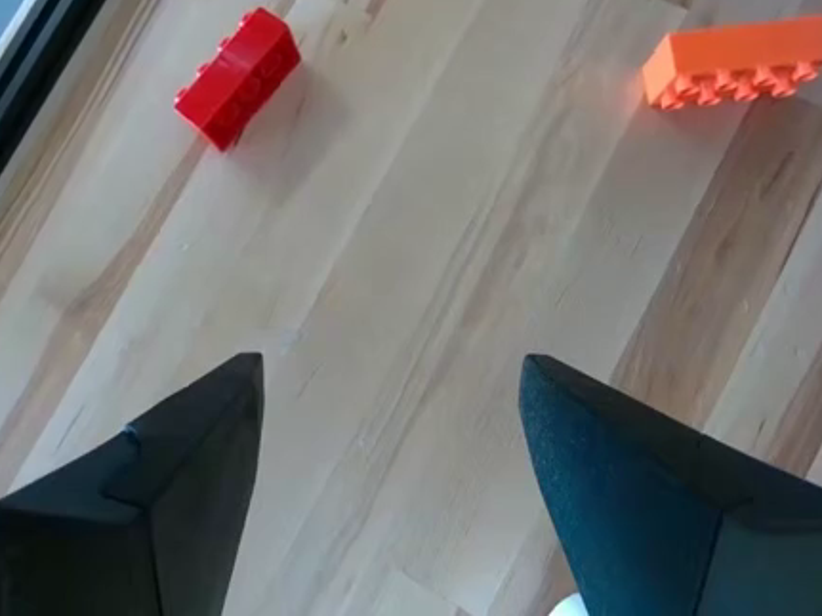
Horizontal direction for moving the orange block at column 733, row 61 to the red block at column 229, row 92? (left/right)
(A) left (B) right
A
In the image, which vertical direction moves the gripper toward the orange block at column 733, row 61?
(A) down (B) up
B
